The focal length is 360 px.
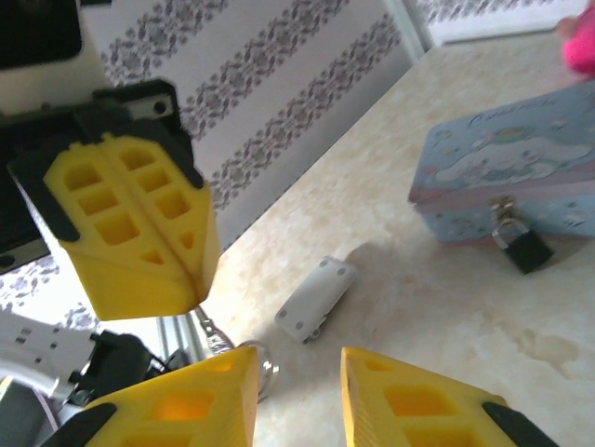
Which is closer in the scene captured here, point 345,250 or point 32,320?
point 32,320

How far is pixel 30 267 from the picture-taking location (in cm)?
63.8

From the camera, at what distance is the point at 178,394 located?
0.231 feet

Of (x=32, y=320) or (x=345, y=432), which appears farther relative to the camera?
(x=32, y=320)

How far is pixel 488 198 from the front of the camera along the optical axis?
0.325 metres

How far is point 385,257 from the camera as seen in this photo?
1.467 ft

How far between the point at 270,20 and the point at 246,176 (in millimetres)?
298

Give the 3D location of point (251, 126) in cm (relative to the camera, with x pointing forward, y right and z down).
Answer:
(72.8, -9.6, -19.4)

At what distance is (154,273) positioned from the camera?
104 mm

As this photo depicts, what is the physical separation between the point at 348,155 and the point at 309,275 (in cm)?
28.6

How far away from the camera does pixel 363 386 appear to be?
0.070 m

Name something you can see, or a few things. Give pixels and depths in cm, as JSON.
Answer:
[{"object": "box", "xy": [502, 177], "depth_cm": 32.3}]

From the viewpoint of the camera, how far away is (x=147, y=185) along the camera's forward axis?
0.122 m

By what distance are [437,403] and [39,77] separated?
0.152 meters

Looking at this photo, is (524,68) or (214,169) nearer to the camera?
(524,68)

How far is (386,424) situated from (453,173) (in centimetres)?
34.5

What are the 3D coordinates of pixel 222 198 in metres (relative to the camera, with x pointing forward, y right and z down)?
(0.756, -0.159, -0.051)

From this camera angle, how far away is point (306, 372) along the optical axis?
15.94 inches
